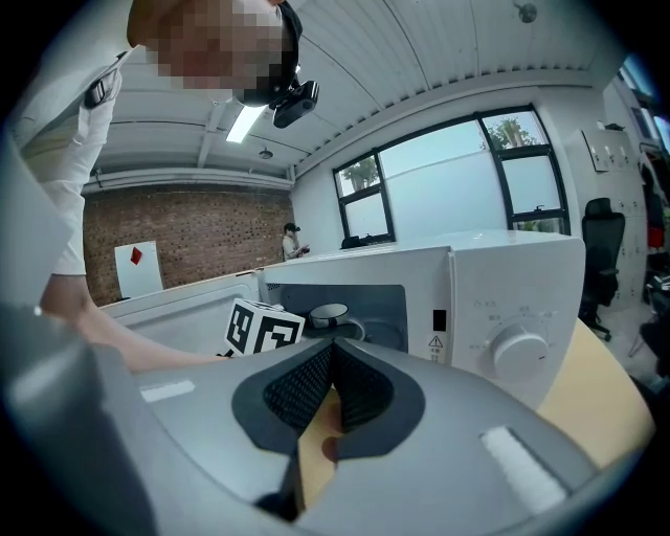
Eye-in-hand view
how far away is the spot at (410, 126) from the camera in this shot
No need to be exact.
roughly 1.7 m
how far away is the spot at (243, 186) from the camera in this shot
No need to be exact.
roughly 2.6 m
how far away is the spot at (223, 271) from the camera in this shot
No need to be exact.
roughly 2.3 m
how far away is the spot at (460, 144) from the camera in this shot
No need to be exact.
roughly 1.5 m
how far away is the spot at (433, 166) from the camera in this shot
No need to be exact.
roughly 1.8 m
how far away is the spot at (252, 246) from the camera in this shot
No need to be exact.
roughly 2.7 m
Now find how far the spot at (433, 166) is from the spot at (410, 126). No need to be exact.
roughly 0.7 m
